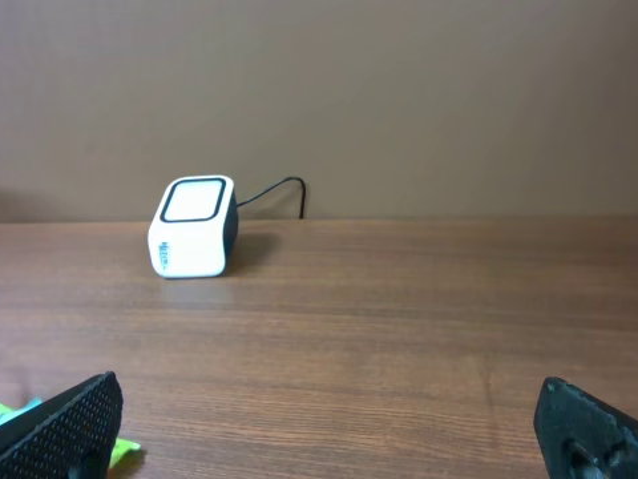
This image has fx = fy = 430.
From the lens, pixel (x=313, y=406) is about 12.7 in away.
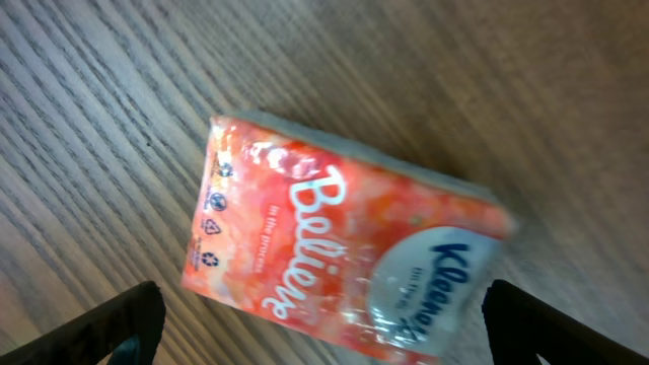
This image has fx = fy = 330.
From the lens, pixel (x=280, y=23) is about 3.7 in away.
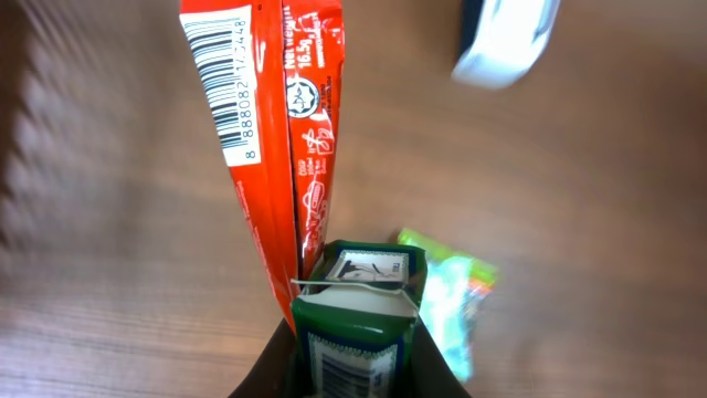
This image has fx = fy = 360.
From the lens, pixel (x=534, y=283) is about 18.9 in away.
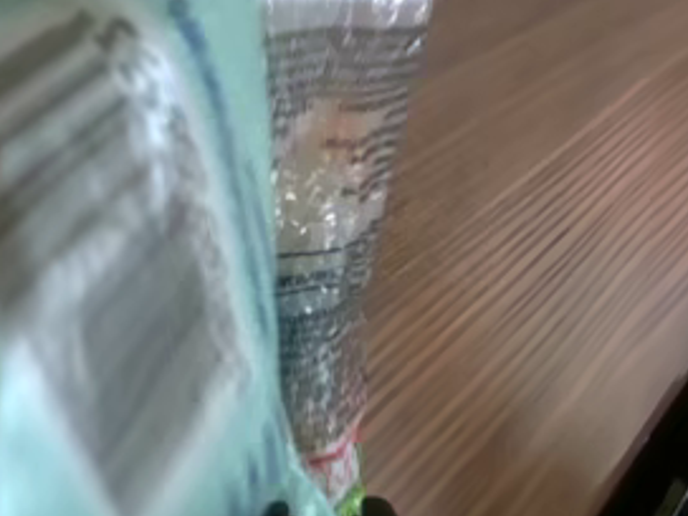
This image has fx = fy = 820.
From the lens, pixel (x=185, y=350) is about 4.0 in away.
